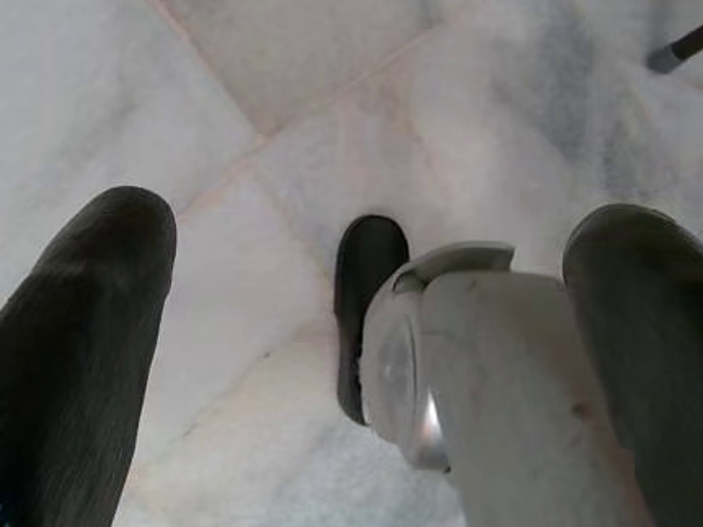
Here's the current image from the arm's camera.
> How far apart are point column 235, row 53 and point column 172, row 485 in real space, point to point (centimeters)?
40.5 centimeters
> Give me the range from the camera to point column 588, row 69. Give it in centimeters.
65.8 centimeters
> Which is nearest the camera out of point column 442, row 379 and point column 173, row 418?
Point column 442, row 379
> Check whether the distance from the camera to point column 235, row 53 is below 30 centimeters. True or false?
False
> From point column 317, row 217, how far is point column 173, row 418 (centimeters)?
22.8 centimeters
